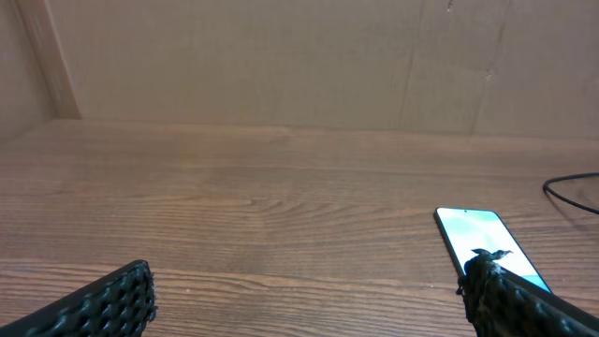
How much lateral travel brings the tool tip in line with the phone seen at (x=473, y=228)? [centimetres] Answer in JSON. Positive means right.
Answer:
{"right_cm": 20.1}
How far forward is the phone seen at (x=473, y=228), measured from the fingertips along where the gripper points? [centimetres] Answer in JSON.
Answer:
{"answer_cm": 21.5}
